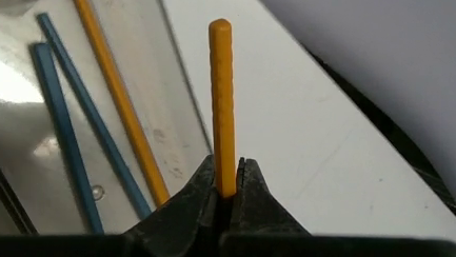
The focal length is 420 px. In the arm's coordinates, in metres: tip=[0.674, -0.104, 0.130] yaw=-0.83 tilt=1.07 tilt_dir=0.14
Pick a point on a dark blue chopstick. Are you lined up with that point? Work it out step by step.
Dark blue chopstick: pixel (41, 53)
Where the gripper would land if it went straight down: (112, 142)
Gap right in the image ≈ -0.034 m
Gap up in the image ≈ 0.043 m
Image right, in the arm's axes = (cos(yaw), sin(yaw)) = (cos(-0.83), sin(-0.83)) = (0.675, -0.738)
Image up, in the arm's axes = (-sin(yaw), cos(yaw)) = (0.738, 0.675)
Move = gap right * image right + gap up * image up = -0.034 * (0.675, -0.738) + 0.043 * (0.738, 0.675) = (0.009, 0.054) m
New position = tip + move = (0.674, -0.104) + (0.009, 0.054) = (0.683, -0.050) m
Length of the move = sqrt(0.009^2 + 0.054^2) = 0.055 m
Lined up (within 0.02 m)? 0.055 >= 0.02, so no
